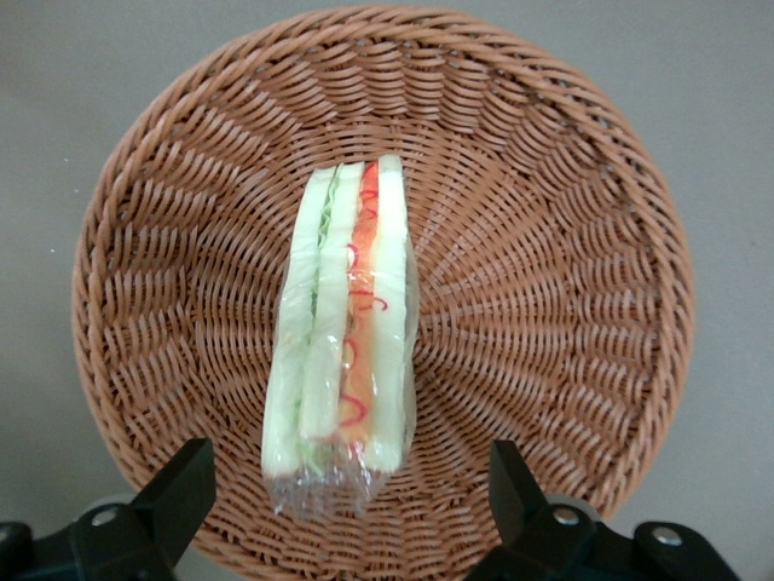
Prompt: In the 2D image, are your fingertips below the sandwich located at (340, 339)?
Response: yes

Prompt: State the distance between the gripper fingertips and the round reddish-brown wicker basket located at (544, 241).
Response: 15.3 cm

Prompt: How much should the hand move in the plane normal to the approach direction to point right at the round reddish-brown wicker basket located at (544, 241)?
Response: 9.6 cm right / 6.6 cm up

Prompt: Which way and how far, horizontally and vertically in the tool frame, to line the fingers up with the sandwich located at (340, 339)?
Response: 0.5 cm left / 3.6 cm up

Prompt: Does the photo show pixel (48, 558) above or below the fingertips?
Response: below

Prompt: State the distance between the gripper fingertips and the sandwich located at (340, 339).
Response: 3.8 cm

